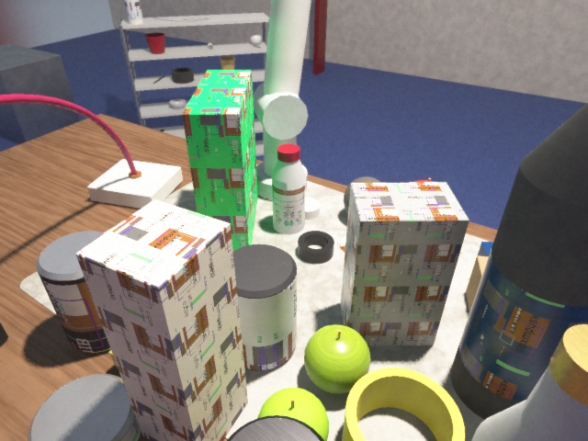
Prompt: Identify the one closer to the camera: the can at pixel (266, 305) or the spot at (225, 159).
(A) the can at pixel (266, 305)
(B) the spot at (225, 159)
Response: A

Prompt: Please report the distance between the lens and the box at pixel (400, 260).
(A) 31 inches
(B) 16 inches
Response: B

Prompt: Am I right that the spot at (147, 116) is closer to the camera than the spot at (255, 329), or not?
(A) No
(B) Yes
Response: A

